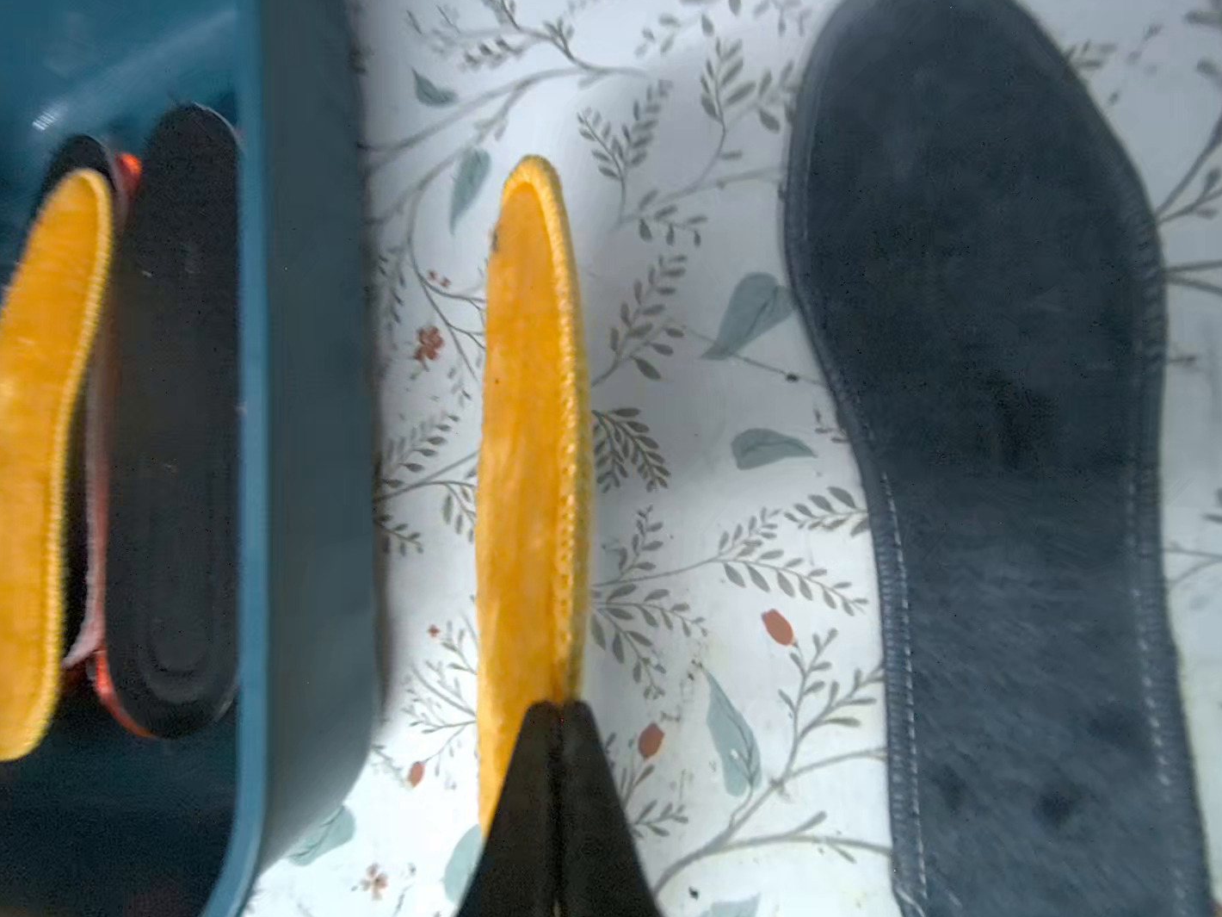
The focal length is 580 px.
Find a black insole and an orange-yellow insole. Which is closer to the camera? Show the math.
Black insole: pixel (169, 586), depth ≈ 22.0 cm
Orange-yellow insole: pixel (37, 350), depth ≈ 25.5 cm
Compare the depths: 22.0 < 25.5
Answer: black insole
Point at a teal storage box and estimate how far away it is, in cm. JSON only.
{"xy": [106, 13], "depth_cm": 26.5}
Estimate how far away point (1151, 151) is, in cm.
15.2
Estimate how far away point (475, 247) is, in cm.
22.3
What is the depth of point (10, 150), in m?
0.309
